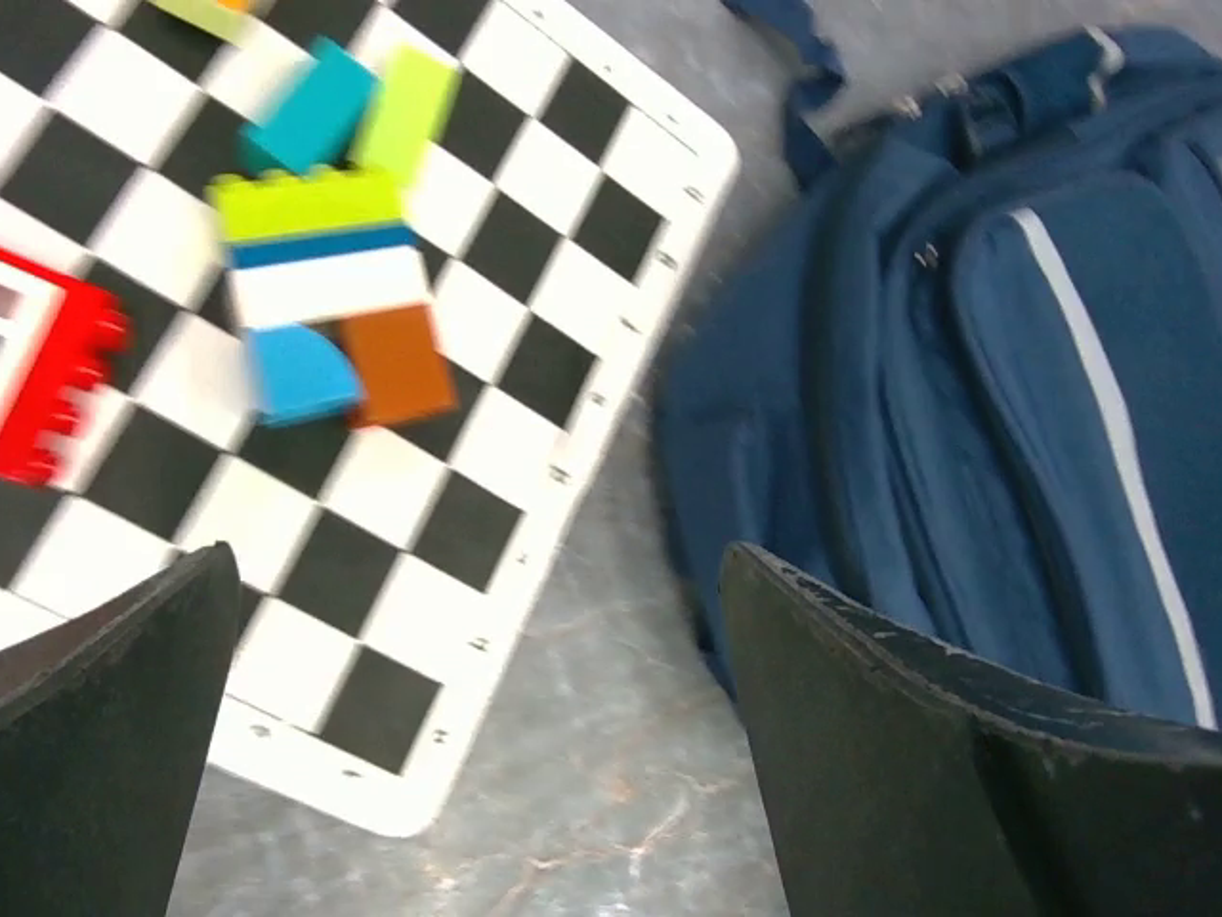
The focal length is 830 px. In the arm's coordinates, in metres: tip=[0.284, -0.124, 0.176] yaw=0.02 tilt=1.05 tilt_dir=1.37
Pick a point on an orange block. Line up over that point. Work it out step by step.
Orange block: pixel (390, 339)
Spot straight below the gripper: (324, 566)
Offset right in the picture ≈ 0.016 m
Offset up in the picture ≈ 0.078 m
Picture right, in the arm's axes = (cos(yaw), sin(yaw)) = (cos(0.02), sin(0.02)) = (1.000, 0.020)
Picture up, in the arm's axes = (-sin(yaw), cos(yaw)) = (-0.020, 1.000)
Move = offset right × picture right + offset up × picture up = 0.016 × (1.000, 0.020) + 0.078 × (-0.020, 1.000) = (0.014, 0.078) m
Goal = tip + move = (0.284, -0.124) + (0.014, 0.078) = (0.298, -0.046) m
Length of the move = √(0.014² + 0.078²) = 0.079 m
Lined up before the move (within 0.02 m)? 0.079 ≥ 0.02, so no
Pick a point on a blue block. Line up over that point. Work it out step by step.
Blue block: pixel (300, 138)
Spot straight below the gripper: (324, 566)
Offset right in the picture ≈ -0.016 m
Offset up in the picture ≈ 0.148 m
Picture right, in the arm's axes = (cos(yaw), sin(yaw)) = (cos(0.02), sin(0.02)) = (1.000, 0.020)
Picture up, in the arm's axes = (-sin(yaw), cos(yaw)) = (-0.020, 1.000)
Move = offset right × picture right + offset up × picture up = -0.016 × (1.000, 0.020) + 0.148 × (-0.020, 1.000) = (-0.019, 0.148) m
Goal = tip + move = (0.284, -0.124) + (-0.019, 0.148) = (0.265, 0.024) m
Length of the move = √((-0.019)² + 0.148²) = 0.149 m
Lined up before the move (within 0.02 m)? 0.149 ≥ 0.02, so no
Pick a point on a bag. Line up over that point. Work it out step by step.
Bag: pixel (974, 377)
Spot straight below the gripper: (324, 566)
Offset right in the picture ≈ 0.211 m
Offset up in the picture ≈ 0.065 m
Picture right, in the arm's axes = (cos(yaw), sin(yaw)) = (cos(0.02), sin(0.02)) = (1.000, 0.020)
Picture up, in the arm's axes = (-sin(yaw), cos(yaw)) = (-0.020, 1.000)
Move = offset right × picture right + offset up × picture up = 0.211 × (1.000, 0.020) + 0.065 × (-0.020, 1.000) = (0.210, 0.069) m
Goal = tip + move = (0.284, -0.124) + (0.210, 0.069) = (0.494, -0.055) m
Length of the move = √(0.210² + 0.069²) = 0.221 m
Lined up before the move (within 0.02 m)? 0.221 ≥ 0.02, so no
